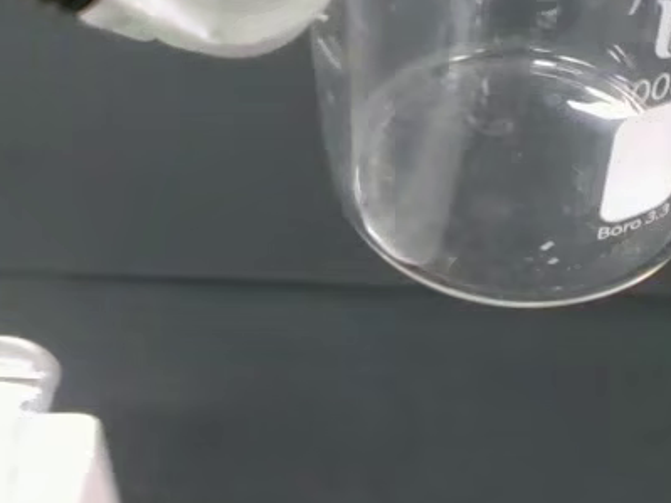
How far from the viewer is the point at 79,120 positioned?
1.613 feet

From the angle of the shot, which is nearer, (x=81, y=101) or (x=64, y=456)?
(x=64, y=456)

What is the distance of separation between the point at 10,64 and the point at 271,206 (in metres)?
0.182

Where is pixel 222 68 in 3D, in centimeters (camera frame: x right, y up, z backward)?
(-5.8, 9.4, -53.1)

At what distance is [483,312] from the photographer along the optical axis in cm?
38.5

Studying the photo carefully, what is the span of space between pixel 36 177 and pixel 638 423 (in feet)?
0.891

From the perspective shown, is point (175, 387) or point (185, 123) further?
point (185, 123)

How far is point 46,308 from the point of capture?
388 mm

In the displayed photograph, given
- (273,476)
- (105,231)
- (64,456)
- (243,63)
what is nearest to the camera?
(64,456)

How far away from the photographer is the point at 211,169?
45.9 centimetres

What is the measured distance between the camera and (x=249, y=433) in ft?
1.112

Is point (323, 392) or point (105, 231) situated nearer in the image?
point (323, 392)

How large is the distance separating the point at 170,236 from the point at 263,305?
5.8 centimetres

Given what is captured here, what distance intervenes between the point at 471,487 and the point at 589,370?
6.9cm

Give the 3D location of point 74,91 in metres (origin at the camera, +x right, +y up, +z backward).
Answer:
(-0.127, 0.078, -0.513)

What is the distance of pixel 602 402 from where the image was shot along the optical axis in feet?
1.143

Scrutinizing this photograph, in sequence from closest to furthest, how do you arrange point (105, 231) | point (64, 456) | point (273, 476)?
point (64, 456)
point (273, 476)
point (105, 231)

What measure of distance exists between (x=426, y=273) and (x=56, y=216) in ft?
0.512

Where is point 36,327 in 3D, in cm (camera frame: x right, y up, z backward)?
(-10.7, -2.7, -38.0)

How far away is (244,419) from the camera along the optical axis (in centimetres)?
34.4

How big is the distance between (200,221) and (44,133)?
4.03 inches

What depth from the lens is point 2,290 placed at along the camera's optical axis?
1.298 ft

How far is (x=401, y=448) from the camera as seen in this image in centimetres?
33.3
